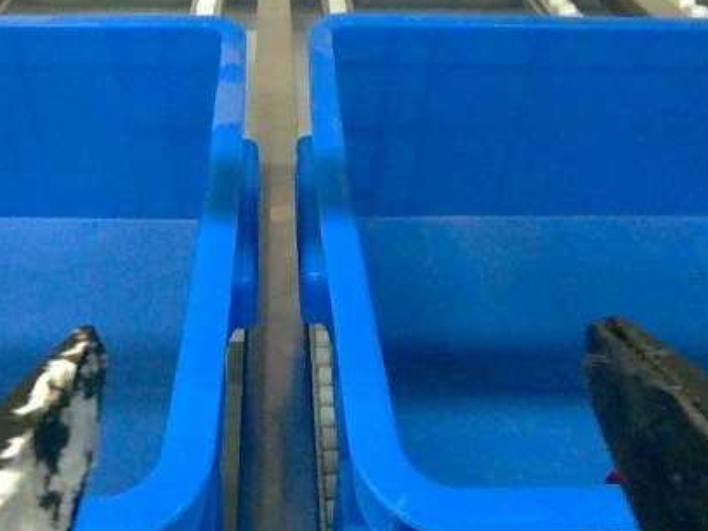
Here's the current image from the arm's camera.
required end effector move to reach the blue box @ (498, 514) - Right: 46 mm, down: 93 mm, forward: 38 mm.
